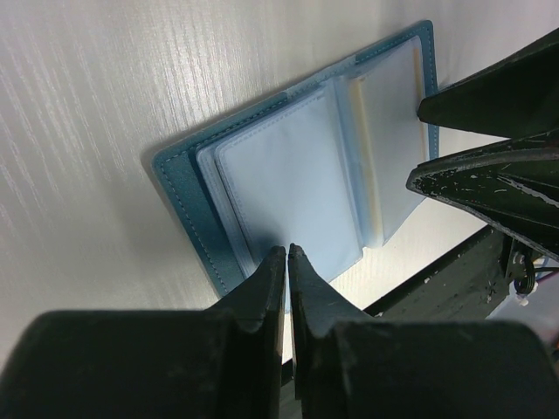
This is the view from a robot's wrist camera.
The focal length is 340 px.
the surface at 1,200 camera distance - 3.7 inches
additional distance the surface at 531,125 beyond the surface at 40,105 - 2.9 inches
distance the surface at 128,328 to the surface at 40,105 - 3.5 inches
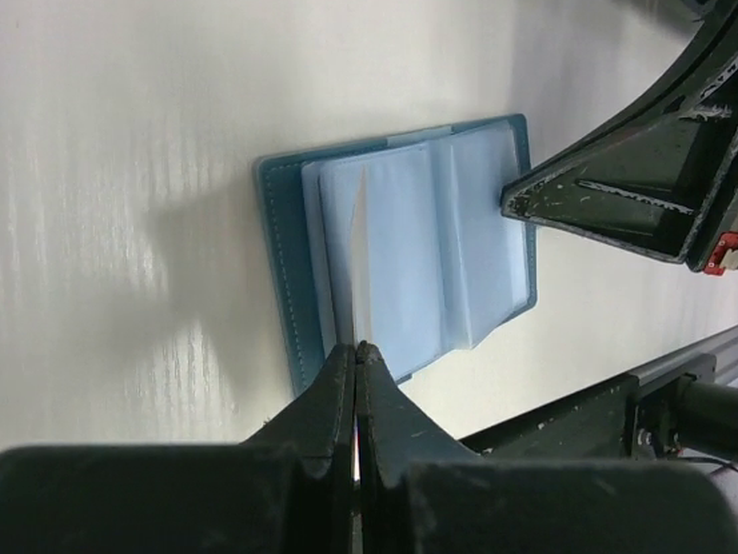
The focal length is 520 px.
the surface at 557,162 camera distance - 9.4 inches
additional distance the surface at 439,375 beyond the surface at 364,228 - 2.3 inches
distance the surface at 0,182 to the surface at 74,239 - 0.8 inches
